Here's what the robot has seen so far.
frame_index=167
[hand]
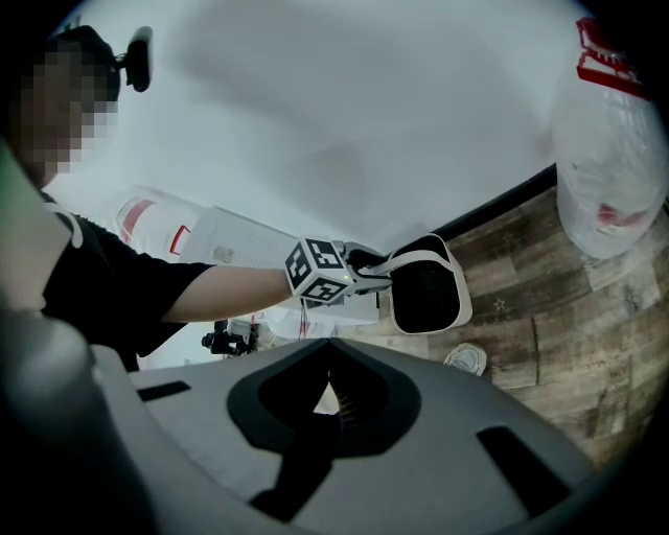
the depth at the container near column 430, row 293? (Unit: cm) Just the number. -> 43.7
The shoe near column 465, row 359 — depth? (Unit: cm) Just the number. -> 35.7
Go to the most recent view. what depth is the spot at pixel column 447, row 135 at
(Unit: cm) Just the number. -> 23.7
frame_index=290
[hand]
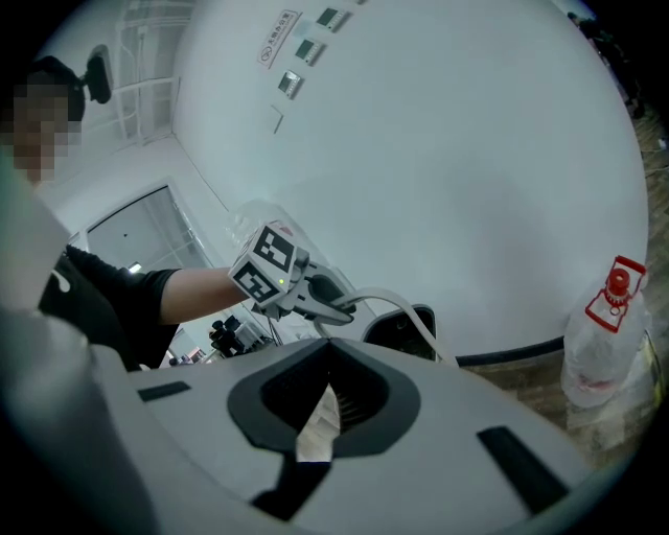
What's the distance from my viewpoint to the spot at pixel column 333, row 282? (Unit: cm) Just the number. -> 27.4
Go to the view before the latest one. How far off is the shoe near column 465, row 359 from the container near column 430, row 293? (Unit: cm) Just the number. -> 24.0
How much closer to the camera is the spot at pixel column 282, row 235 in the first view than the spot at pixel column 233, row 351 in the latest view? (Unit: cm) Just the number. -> 240.7
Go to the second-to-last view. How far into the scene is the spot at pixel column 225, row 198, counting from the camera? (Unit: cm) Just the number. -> 44.7
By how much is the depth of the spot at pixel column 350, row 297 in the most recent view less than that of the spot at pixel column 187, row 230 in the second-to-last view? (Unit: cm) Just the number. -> 19.5
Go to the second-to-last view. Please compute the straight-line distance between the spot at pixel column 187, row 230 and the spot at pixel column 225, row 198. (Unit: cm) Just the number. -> 18.4
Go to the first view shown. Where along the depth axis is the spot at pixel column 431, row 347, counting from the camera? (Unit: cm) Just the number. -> 49.6
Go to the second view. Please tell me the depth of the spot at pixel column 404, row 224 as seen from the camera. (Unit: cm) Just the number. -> 47.1
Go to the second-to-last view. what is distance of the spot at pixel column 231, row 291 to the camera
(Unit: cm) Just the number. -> 22.8
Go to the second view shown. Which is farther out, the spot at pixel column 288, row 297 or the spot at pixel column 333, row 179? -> spot at pixel column 333, row 179
